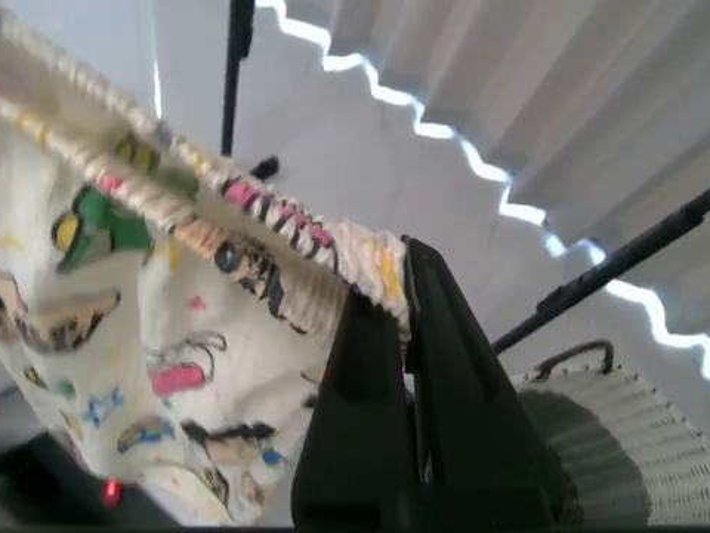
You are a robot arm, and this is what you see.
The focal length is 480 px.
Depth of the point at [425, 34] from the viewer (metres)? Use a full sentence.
The scene depth at the point at [425, 34] is 1.33 meters.
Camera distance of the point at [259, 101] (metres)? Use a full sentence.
In camera coordinates, the point at [259, 101] has a depth of 1.43 meters.
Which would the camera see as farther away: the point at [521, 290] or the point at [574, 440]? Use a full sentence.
Of the point at [521, 290] and the point at [574, 440], the one farther from the camera is the point at [521, 290].
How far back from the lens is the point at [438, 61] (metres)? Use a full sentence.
From where the picture was taken, the point at [438, 61] is about 1.35 meters away.
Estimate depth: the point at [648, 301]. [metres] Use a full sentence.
The point at [648, 301] lies at roughly 1.41 meters from the camera.
